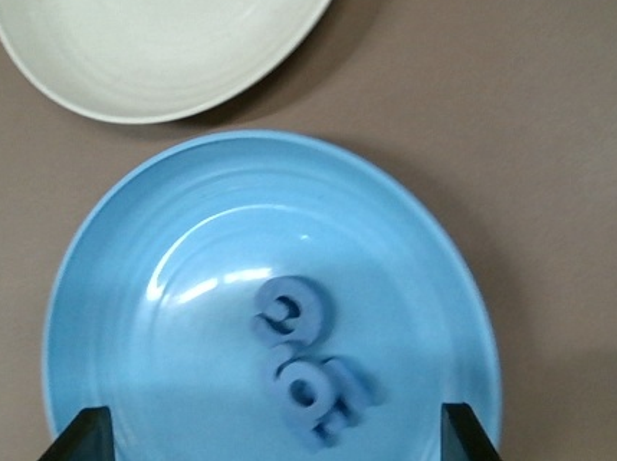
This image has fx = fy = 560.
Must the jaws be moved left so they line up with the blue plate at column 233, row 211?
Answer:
Yes
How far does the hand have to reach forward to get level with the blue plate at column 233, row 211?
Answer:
88 mm
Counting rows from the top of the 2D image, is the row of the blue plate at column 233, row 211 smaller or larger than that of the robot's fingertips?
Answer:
Smaller
